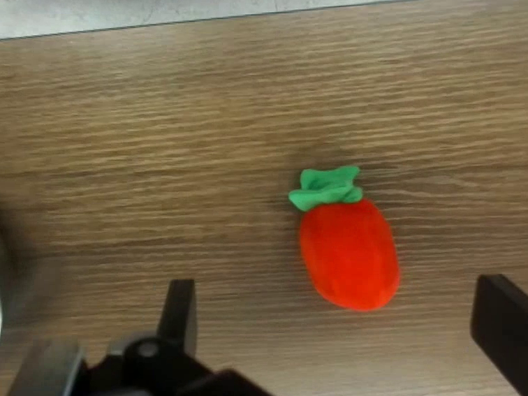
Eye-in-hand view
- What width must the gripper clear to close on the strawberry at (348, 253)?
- 0.045 meters.
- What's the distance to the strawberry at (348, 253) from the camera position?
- 0.242 meters.
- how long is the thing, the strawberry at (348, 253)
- 0.072 meters.
